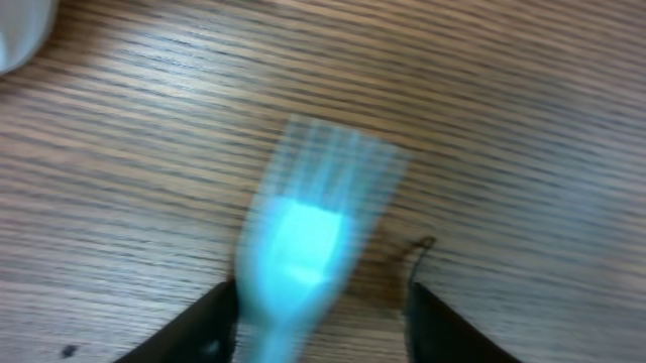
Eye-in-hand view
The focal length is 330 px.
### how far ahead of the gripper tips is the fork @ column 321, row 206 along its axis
About 0.008 metres.

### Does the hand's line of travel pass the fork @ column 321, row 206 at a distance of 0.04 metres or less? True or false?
True.

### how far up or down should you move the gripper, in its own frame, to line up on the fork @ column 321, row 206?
Up: 0.026 metres.

